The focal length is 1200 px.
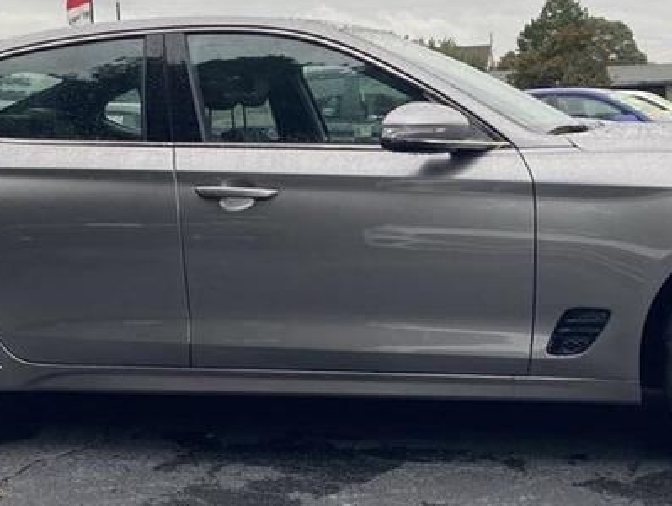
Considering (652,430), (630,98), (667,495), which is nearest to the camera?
(667,495)

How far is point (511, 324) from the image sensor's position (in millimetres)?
4118

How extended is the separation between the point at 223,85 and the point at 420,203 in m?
0.88

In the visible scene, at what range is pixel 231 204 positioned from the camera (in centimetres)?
424

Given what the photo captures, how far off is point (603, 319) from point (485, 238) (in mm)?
487

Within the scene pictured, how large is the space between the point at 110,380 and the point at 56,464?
38 centimetres

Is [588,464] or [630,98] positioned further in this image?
[630,98]

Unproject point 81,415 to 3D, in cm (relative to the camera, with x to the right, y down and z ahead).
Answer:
(-110, 70, 518)

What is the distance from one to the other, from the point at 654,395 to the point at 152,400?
2201 mm

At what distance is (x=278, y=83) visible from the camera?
14.3 feet

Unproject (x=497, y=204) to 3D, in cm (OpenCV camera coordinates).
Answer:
(55, -16, 409)

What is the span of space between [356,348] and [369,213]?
1.57 ft

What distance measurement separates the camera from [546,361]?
4125 millimetres

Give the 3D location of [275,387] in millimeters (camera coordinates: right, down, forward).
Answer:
(-219, 484, 4320)

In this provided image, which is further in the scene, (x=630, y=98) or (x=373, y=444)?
(x=630, y=98)

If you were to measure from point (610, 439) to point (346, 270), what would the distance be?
128 cm

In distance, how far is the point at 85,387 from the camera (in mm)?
4535

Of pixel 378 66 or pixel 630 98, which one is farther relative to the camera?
pixel 630 98

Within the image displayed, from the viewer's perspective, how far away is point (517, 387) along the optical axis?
13.6ft

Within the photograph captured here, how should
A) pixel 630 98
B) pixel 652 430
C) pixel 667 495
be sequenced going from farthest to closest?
pixel 630 98, pixel 652 430, pixel 667 495

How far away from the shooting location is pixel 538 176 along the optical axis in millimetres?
4090

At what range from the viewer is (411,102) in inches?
167

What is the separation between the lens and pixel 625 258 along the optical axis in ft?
13.2
